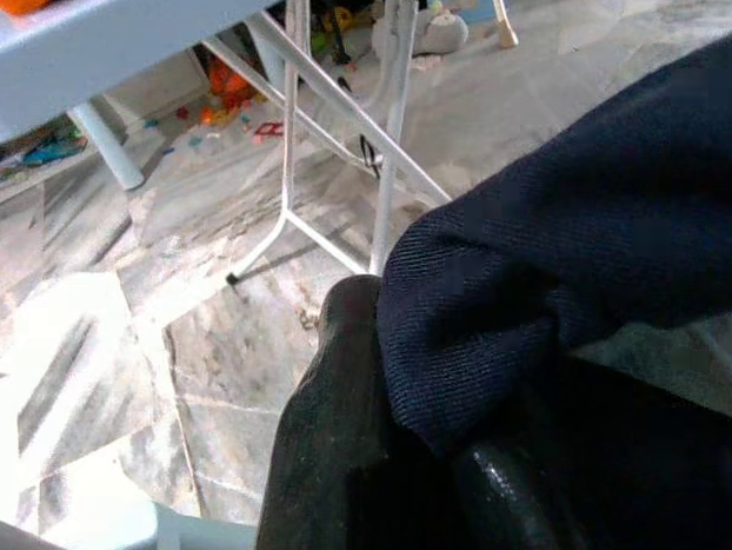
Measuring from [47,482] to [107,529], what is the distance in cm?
58.0

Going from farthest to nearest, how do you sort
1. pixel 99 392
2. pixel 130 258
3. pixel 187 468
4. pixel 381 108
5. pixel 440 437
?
pixel 130 258
pixel 99 392
pixel 187 468
pixel 381 108
pixel 440 437

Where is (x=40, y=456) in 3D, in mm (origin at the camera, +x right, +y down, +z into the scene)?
(-685, 382, 1028)

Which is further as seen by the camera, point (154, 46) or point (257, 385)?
point (257, 385)

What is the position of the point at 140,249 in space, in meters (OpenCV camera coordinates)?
(-0.665, -0.077, 1.435)

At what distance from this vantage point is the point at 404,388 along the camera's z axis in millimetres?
58

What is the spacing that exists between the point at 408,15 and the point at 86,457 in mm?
1019

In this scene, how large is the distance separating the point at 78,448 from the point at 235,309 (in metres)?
0.427

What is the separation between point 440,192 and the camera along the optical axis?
82.4 cm

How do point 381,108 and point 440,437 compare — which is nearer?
point 440,437

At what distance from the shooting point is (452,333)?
2.38 inches

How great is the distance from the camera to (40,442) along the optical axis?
105.2cm

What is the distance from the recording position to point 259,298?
3.785ft

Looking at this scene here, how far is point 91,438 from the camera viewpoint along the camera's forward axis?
3.347 ft

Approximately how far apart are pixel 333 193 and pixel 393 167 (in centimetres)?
58.5

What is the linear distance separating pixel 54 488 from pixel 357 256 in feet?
2.567

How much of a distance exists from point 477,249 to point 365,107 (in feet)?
2.554

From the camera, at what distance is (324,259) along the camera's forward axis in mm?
1180

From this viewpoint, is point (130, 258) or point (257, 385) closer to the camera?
point (257, 385)

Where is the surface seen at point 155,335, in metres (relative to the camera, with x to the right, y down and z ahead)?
(-0.506, 0.145, 1.170)

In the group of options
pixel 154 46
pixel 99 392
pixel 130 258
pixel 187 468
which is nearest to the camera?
pixel 154 46

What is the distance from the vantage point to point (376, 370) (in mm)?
62

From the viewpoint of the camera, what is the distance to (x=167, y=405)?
1018 mm
